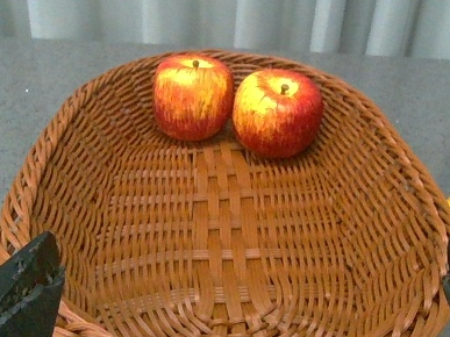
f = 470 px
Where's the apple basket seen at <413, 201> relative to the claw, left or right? right
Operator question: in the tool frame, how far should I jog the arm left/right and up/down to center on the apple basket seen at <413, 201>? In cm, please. 11.0 right and 9.1 down
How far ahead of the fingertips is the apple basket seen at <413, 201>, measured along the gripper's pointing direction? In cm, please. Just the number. 13.0
